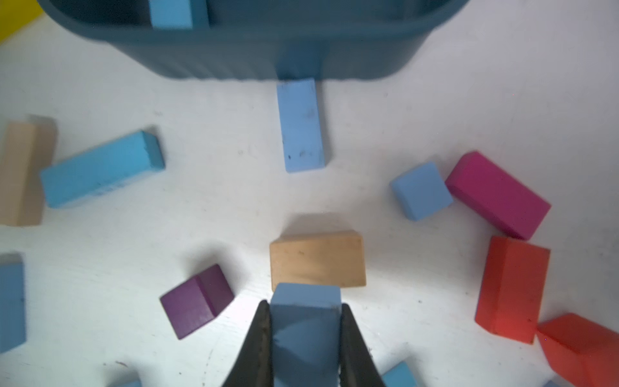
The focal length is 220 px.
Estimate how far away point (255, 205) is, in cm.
16.8
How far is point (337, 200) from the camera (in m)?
0.166
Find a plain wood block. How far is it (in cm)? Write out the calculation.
Pixel: (317, 260)
Edges: (270, 263), (363, 258)
Size in the image = sqrt((363 - 270)**2 + (263 - 258)**2) = 93 px
Real size ~ 5.8 cm
Depth = focal length * real size / size in the image = 220 * 5.8 / 93 = 13.7 cm
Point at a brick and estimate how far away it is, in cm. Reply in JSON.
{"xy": [301, 125], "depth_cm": 15.6}
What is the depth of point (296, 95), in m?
0.157
